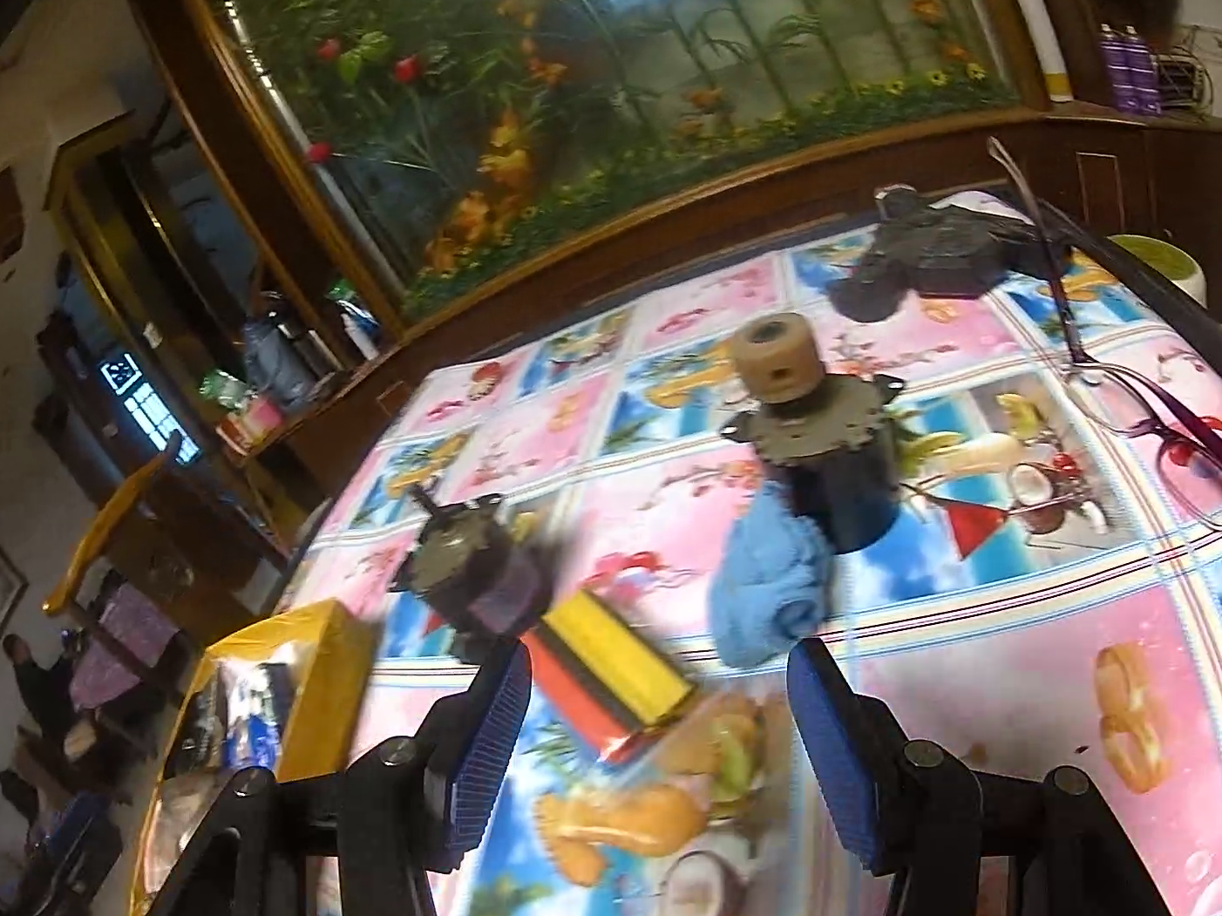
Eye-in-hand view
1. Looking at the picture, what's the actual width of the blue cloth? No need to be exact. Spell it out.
Forty millimetres.
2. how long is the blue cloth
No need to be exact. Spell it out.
Fifty-nine millimetres.
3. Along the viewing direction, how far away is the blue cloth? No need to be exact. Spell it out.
One hundred eighty millimetres.
